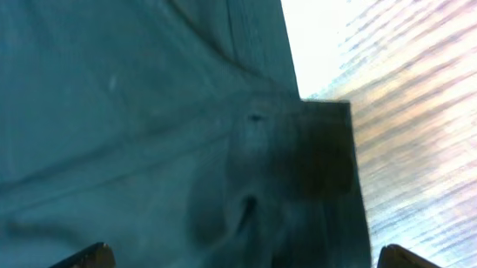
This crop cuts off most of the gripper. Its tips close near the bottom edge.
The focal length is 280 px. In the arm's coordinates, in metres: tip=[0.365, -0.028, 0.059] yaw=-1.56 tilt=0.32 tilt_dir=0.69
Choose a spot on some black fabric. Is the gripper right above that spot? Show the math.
Black fabric: at (154, 149)
Where the gripper would land: (270, 195)
Error right in the image: about -0.073 m
Error up in the image: about 0.023 m
Image right, in the arm's axes = (cos(yaw), sin(yaw)) = (cos(-1.56), sin(-1.56)) = (0.011, -1.000)
Image up, in the arm's axes = (-sin(yaw), cos(yaw)) = (1.000, 0.011)
Move = error right * image right + error up * image up = -0.073 * (0.011, -1.000) + 0.023 * (1.000, 0.011) = (0.022, 0.073) m
Target = tip + move = (0.365, -0.028) + (0.022, 0.073) = (0.387, 0.045) m
Distance to move = sqrt(0.022^2 + 0.073^2) = 0.076 m
Lined up (within 0.02 m)? 0.076 >= 0.02, so no
